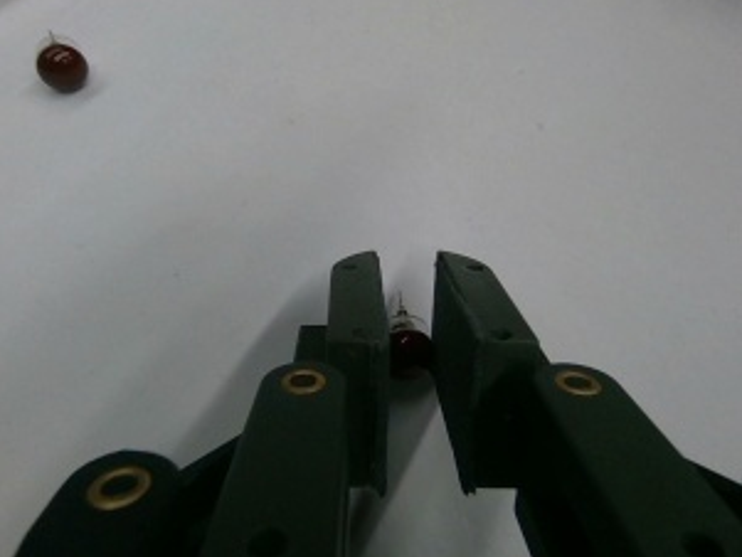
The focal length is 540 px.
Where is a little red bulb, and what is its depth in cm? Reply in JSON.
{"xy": [60, 60], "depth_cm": 13.1}
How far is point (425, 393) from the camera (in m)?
0.094
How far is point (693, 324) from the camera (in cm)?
12.7
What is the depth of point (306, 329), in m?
0.089
